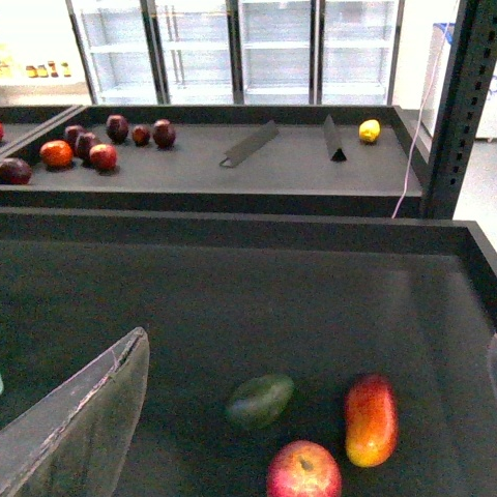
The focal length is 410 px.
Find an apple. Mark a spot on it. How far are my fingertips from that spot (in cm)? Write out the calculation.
Where the fingertips would meet: at (316, 346), depth ≈ 10.0 cm
Apple: at (303, 471), depth ≈ 41.3 cm
Forward = object depth − fingertip depth = 41.3 − 10.0 = 31.3 cm
Right of the fingertips ≈ 1.2 cm
Down from the fingertips ≈ 19.7 cm
Total distance = √(forward² + right² + down²) = √(31.3² + 1.2² + 19.7²) = 37.0 cm
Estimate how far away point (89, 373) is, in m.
0.08
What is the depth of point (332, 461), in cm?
43.2
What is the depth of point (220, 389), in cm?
55.2
